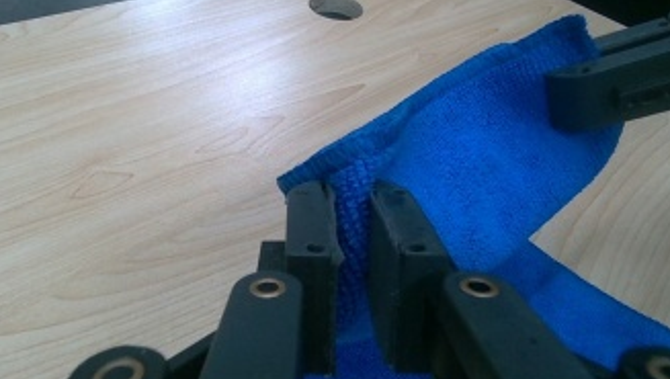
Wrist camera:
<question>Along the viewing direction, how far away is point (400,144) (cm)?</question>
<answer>11.5 centimetres</answer>
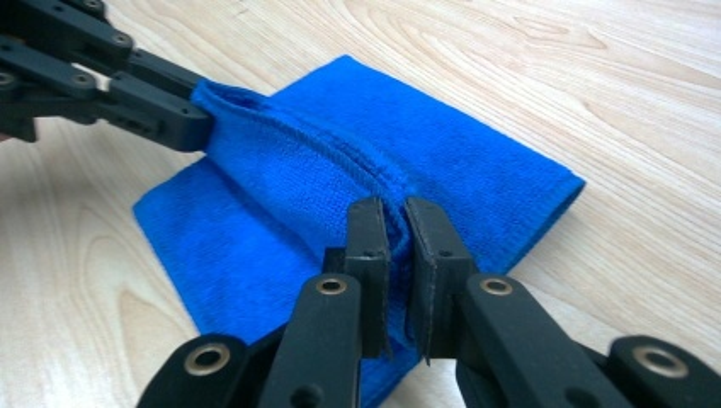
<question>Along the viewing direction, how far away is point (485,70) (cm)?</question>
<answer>22.0 centimetres</answer>
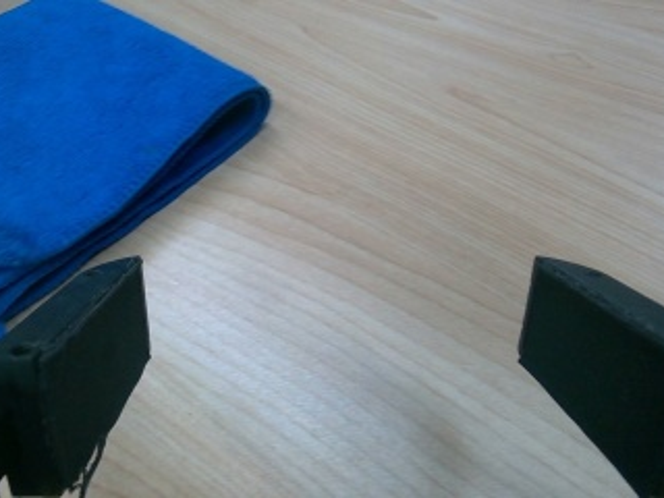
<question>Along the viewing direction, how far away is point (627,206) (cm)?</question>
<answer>18.5 centimetres</answer>
